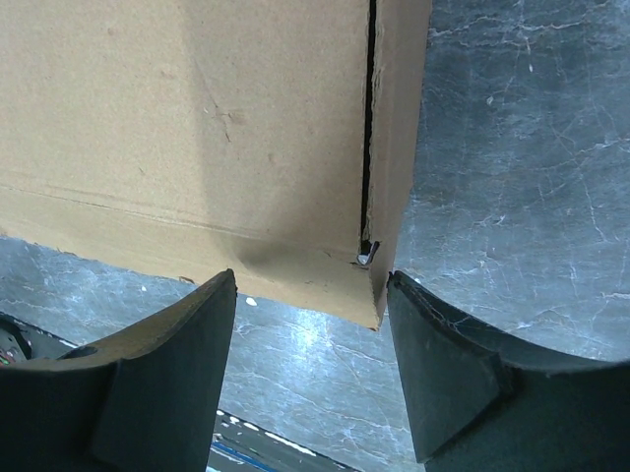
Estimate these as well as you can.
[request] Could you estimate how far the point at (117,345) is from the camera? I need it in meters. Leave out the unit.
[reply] 0.079
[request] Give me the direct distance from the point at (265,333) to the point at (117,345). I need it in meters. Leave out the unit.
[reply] 0.191
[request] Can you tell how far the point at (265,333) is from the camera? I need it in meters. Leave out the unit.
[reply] 0.264
